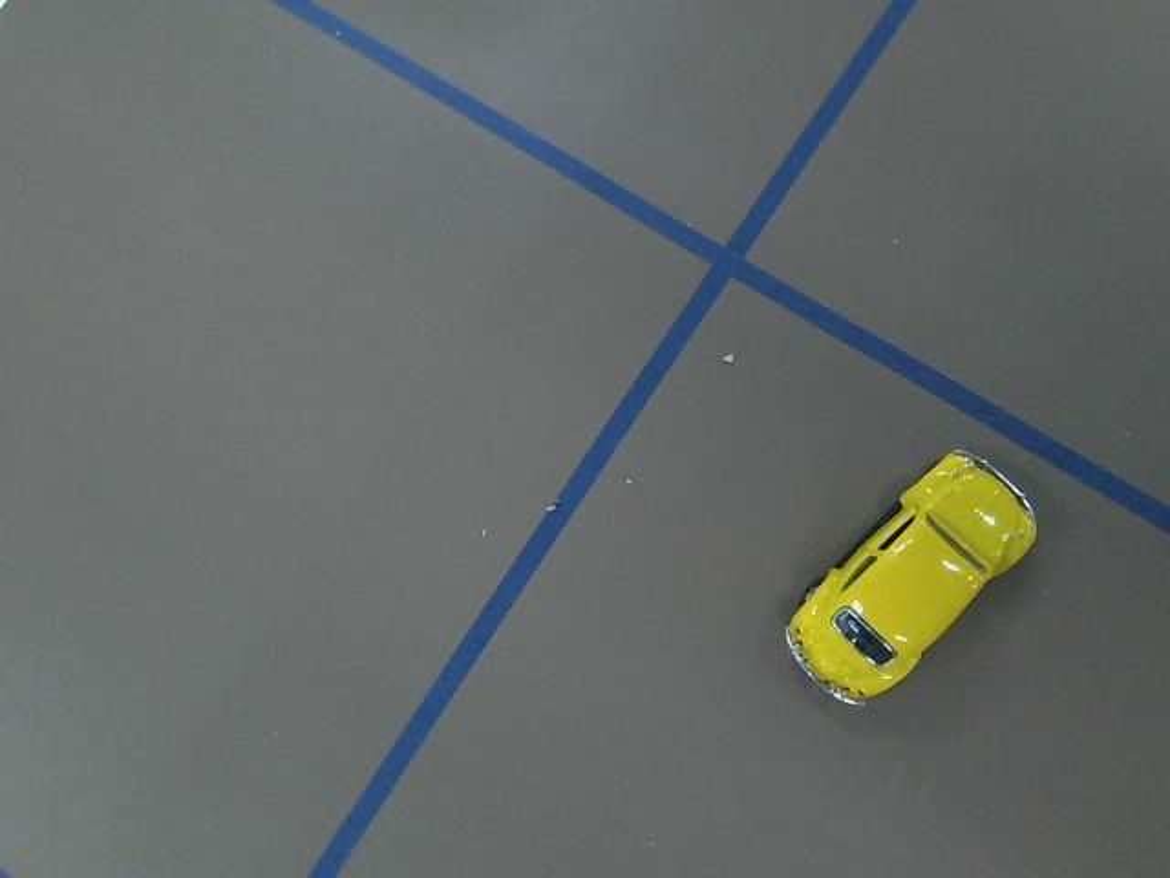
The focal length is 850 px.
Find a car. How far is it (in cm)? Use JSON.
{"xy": [911, 578], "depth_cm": 31.6}
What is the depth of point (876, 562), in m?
0.321
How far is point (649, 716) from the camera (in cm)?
34.4
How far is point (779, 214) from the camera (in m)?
0.374
